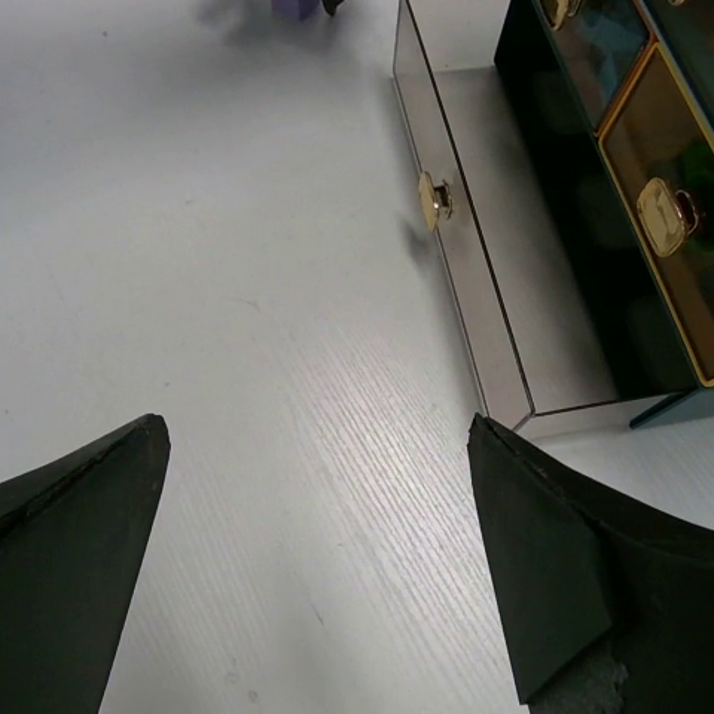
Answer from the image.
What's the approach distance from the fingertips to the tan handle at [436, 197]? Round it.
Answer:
24cm forward.
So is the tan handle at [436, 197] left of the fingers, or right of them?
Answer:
From what I can see, right.
